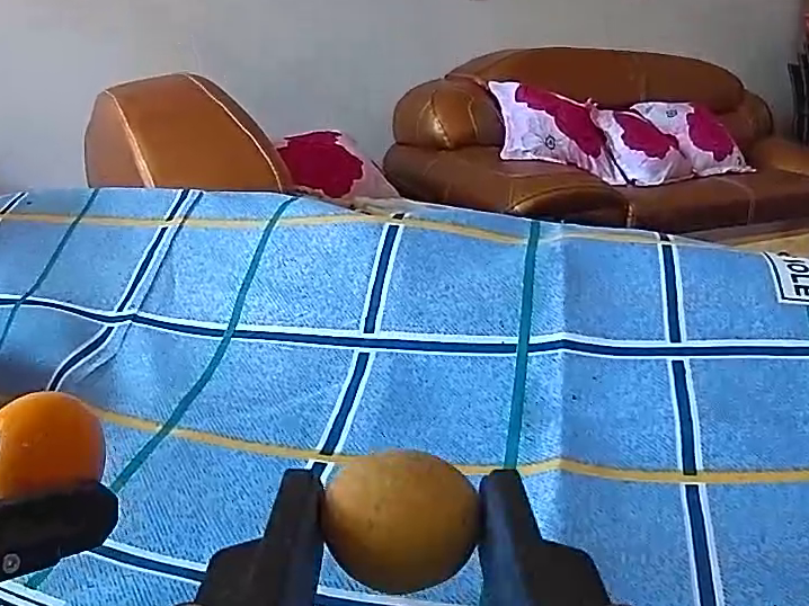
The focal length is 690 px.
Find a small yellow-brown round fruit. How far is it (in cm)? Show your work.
Pixel: (401, 519)
Endpoints: (401, 451), (401, 594)
Span in the image = 594 - 451 = 143 px
Actual span ≈ 2.4 cm
Distance from the camera = focal length × actual span / span in the image = 690 × 2.4 / 143 = 11.6 cm
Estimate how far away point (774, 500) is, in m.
0.24
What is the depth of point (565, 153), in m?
2.31
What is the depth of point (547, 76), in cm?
270.5
